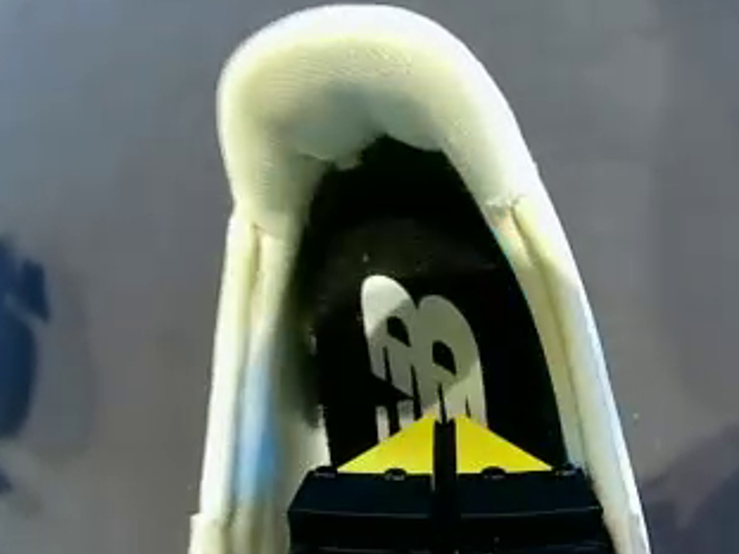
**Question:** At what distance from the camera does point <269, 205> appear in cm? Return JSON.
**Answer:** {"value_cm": 8.8}

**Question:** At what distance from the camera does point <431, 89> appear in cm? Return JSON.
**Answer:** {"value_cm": 6.6}

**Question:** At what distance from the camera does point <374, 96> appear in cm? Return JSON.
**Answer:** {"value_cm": 6.9}

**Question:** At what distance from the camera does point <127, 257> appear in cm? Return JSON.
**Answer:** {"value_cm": 20.7}

